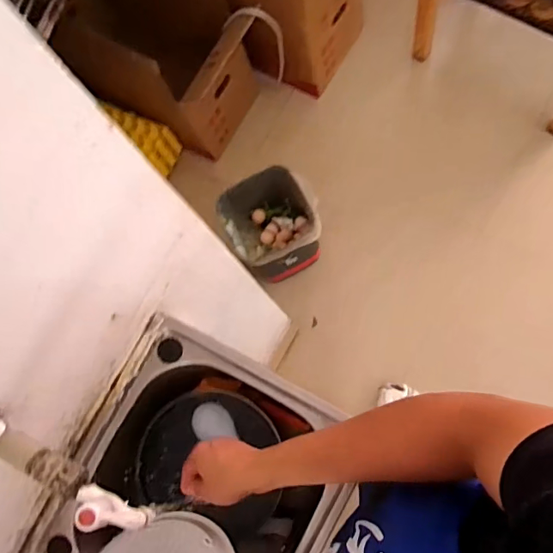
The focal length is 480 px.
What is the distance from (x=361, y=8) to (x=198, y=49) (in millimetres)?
620

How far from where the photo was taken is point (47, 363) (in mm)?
574

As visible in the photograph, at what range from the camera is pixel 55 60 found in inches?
17.70

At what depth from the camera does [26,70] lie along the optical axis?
0.43m

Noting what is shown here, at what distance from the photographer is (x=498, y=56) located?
1.65m

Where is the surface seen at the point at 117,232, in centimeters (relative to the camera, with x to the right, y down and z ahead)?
(-18.2, -4.6, 59.1)

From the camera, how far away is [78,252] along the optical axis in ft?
1.80

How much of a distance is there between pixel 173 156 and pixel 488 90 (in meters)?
1.07

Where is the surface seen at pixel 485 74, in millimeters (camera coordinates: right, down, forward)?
(707, -663, 1677)

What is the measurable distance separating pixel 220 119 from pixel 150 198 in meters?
1.03

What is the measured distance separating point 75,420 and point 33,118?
0.40 m

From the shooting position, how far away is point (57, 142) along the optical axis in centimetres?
48.0

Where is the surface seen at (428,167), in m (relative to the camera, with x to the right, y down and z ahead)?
(0.554, -0.381, 1.767)

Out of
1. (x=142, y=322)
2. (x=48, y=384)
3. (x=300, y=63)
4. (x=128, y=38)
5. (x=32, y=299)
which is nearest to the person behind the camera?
(x=32, y=299)

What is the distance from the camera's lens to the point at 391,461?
44.3 centimetres

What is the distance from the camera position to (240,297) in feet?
3.27

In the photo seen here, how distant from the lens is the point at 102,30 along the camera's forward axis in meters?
1.66

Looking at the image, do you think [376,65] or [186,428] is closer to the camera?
[186,428]

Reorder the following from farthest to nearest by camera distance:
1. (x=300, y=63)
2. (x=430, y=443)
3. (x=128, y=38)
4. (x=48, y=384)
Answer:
1. (x=128, y=38)
2. (x=300, y=63)
3. (x=48, y=384)
4. (x=430, y=443)

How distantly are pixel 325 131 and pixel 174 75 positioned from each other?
62.2 centimetres

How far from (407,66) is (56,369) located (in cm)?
151.7

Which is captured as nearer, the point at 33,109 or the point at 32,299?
the point at 33,109
